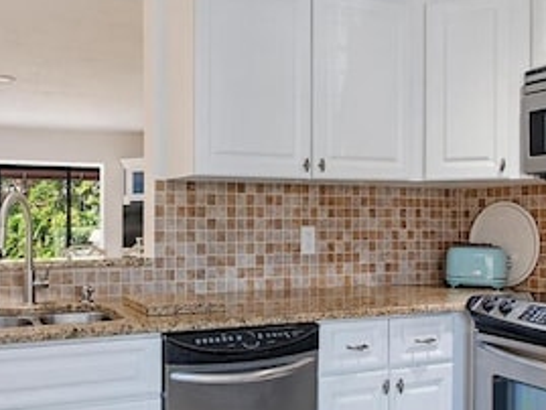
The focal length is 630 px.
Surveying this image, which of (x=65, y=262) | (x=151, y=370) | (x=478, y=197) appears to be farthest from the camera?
(x=478, y=197)

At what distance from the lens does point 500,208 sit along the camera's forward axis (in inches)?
124

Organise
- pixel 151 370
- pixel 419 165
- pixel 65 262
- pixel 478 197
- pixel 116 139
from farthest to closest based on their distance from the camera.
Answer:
pixel 116 139 → pixel 478 197 → pixel 419 165 → pixel 65 262 → pixel 151 370

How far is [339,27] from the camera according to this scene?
258 centimetres

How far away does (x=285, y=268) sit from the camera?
282cm

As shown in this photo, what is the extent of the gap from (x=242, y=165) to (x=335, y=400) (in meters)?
0.90

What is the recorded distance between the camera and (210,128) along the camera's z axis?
2.28m

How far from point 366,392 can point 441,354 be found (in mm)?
360

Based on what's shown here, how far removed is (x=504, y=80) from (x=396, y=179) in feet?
1.86

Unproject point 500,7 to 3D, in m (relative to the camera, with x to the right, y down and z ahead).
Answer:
(0.89, -0.79, 2.71)

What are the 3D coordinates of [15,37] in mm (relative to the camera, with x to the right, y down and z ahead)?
(-1687, -1093, 3908)

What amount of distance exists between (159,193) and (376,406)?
1.16m

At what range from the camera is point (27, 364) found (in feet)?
5.44

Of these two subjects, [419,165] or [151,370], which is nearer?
[151,370]

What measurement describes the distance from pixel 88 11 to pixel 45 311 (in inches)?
79.2

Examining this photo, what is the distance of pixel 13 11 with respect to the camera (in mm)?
3408

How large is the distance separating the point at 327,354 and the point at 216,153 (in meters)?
0.81

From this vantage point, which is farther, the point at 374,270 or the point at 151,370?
the point at 374,270

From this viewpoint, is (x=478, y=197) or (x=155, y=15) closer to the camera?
(x=155, y=15)

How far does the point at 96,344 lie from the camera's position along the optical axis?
1.77 metres

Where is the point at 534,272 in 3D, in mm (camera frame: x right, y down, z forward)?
(1134, 307, 2978)

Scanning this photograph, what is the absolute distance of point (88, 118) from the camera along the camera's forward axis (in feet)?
23.8

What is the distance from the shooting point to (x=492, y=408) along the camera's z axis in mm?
2386
